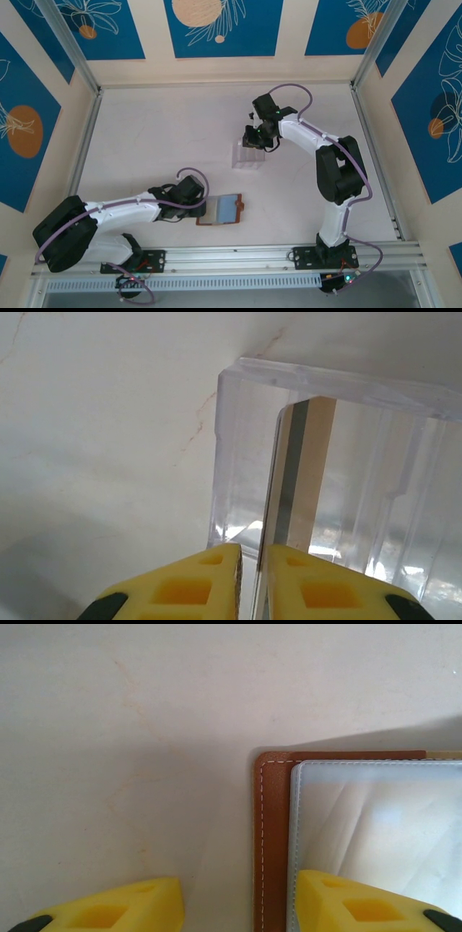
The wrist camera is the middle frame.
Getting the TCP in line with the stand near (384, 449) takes 5.6 cm to the right and 0.6 cm up.
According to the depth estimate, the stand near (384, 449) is 14.1 cm from the camera.
